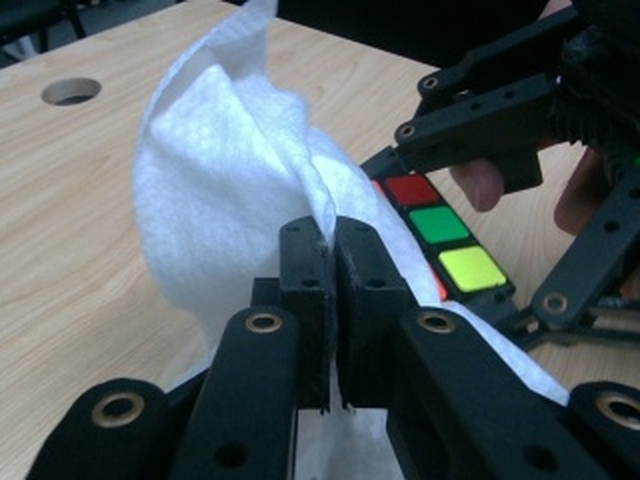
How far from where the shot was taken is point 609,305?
4.19 inches

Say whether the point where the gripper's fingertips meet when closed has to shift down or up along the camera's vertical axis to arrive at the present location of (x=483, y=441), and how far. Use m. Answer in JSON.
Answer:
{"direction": "down", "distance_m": 0.016}

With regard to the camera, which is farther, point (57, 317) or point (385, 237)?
point (57, 317)

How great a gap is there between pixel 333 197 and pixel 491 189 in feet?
0.248

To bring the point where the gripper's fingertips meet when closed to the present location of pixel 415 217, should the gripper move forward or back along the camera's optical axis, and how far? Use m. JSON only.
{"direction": "forward", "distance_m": 0.018}

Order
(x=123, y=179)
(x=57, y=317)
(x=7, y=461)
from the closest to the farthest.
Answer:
(x=7, y=461)
(x=57, y=317)
(x=123, y=179)

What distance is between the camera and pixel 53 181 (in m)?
0.276

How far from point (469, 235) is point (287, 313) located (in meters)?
0.077

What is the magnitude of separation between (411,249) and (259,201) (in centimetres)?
4.0

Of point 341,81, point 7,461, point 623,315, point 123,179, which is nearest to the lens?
point 623,315

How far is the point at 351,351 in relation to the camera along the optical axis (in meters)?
0.077

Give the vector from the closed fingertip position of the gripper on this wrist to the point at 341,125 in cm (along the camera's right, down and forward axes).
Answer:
(1.5, -9.8, 23.5)

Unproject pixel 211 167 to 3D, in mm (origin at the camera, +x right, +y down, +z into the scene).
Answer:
(-29, -20, 114)

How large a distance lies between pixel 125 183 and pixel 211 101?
18.8cm

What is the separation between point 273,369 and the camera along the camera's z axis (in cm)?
6.1

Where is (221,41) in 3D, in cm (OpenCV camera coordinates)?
(-2.9, -5.7, 12.2)

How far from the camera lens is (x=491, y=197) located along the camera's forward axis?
16.0cm

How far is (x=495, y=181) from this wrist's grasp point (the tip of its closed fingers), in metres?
0.081

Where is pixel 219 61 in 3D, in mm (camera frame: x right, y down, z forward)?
(-30, -53, 125)

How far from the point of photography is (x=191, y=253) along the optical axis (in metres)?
0.126

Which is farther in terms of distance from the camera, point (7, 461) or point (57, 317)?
point (57, 317)

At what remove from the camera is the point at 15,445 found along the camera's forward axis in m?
0.167

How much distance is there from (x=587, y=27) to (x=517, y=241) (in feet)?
0.520

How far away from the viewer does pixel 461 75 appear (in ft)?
0.516

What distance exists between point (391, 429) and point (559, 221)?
0.433 feet

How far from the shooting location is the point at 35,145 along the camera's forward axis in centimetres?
30.1

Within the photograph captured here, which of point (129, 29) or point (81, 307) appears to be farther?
point (129, 29)
